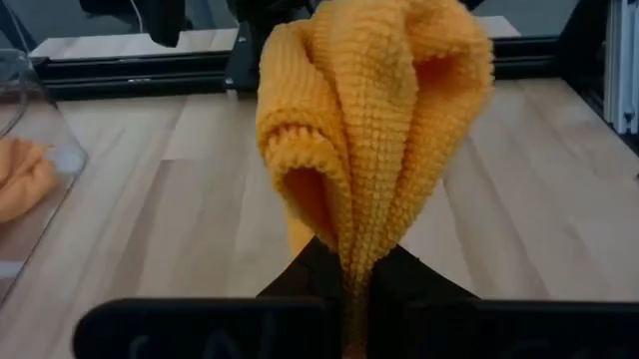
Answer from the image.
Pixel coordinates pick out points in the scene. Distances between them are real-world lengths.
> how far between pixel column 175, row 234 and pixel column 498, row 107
36.7cm
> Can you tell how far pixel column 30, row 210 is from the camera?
28.9cm
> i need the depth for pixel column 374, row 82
7.1cm
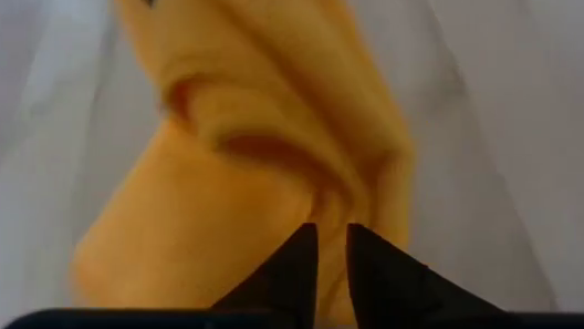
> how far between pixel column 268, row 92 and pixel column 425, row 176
7.4cm
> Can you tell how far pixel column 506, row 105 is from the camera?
15.0cm
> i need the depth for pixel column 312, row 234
9.5cm
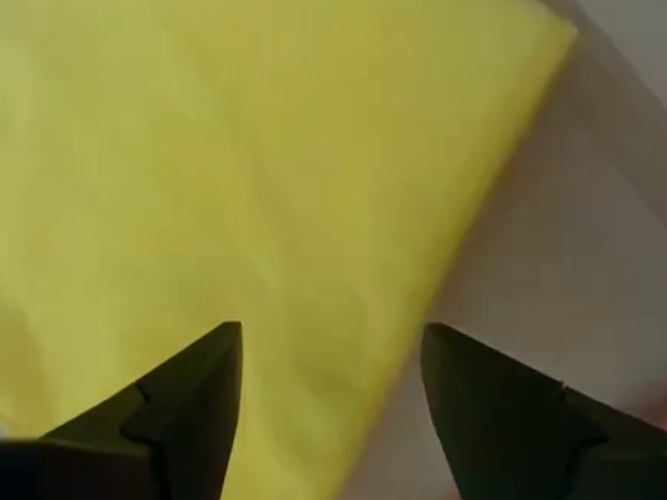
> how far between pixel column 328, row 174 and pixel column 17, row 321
13.8cm
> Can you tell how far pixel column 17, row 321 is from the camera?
18.3cm
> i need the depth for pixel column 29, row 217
17.3cm
